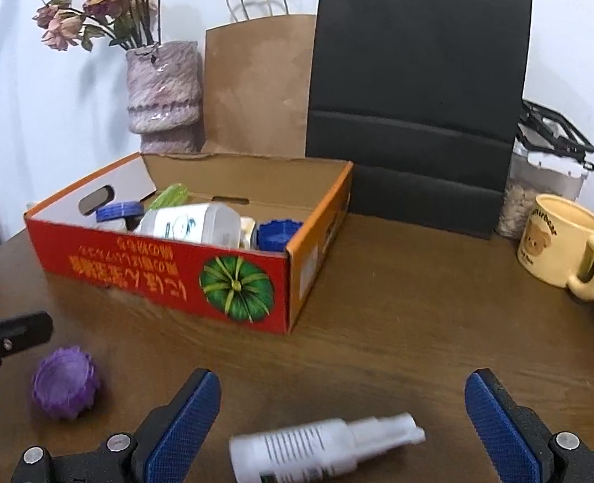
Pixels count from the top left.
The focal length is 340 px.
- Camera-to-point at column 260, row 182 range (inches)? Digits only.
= 17.0
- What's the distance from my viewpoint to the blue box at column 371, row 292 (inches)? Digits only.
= Blue box not visible.
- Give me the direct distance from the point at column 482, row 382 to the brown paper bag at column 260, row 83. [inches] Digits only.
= 18.2
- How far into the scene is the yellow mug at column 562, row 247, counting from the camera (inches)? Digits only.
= 10.5
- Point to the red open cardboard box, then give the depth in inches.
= column 166, row 277, 9.7 inches
